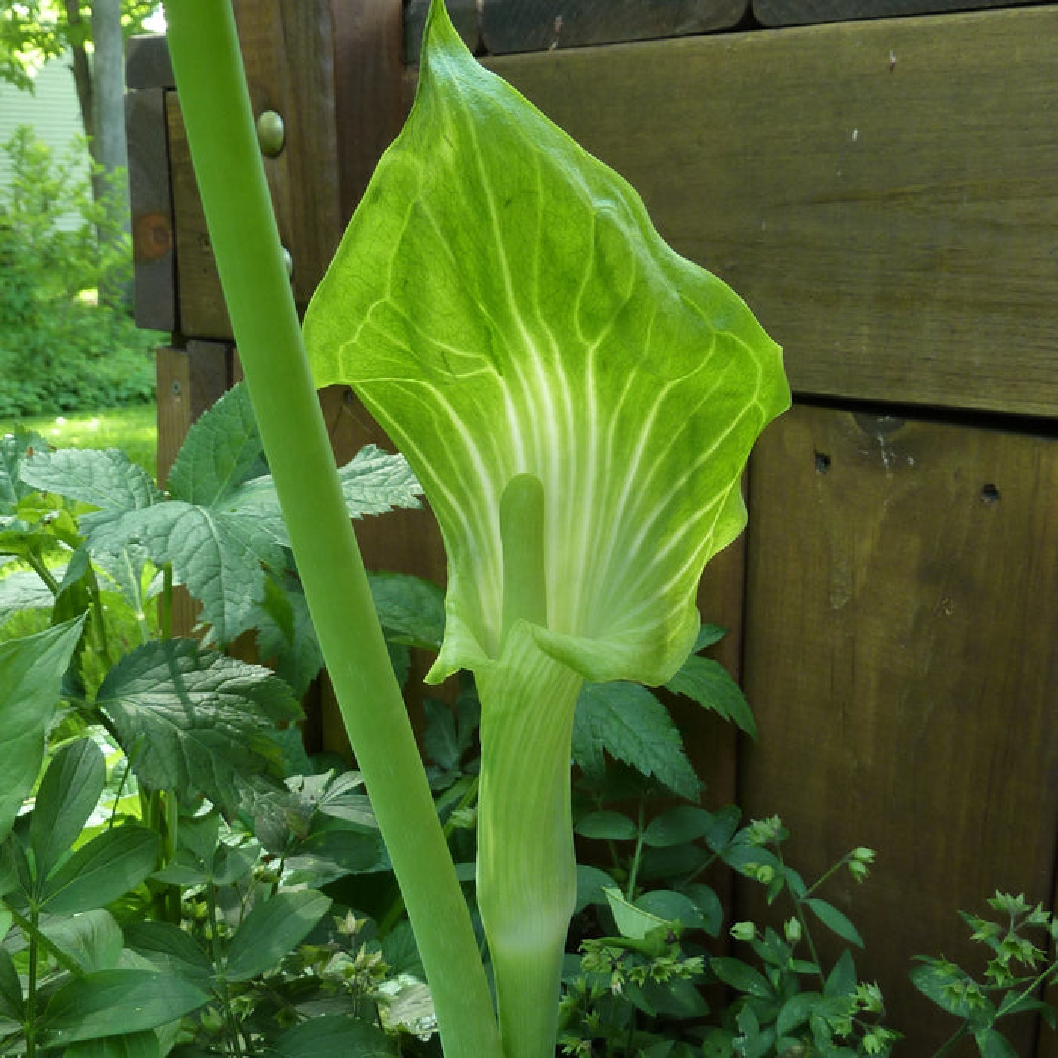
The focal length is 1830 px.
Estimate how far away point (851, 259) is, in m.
0.746
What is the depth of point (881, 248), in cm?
73.6
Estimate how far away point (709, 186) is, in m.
0.784
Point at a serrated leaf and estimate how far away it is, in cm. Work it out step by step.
Pixel: (197, 718)
Opposite edges: (103, 683), (281, 754)
Span in pixels = √((281 − 103)² + (754 − 683)²) = 192 px
Real span ≈ 6.5 cm
Depth = focal length × real span ÷ span in pixels = 1830 × 6.5 ÷ 192 = 62.0 cm
